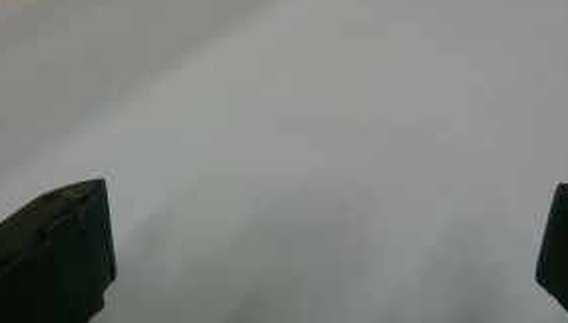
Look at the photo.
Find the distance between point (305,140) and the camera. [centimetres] 16.5
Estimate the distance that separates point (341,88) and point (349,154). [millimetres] 34
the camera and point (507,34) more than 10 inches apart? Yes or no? no
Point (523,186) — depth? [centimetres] 15.3
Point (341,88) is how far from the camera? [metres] 0.181
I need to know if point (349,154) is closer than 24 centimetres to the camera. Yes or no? yes
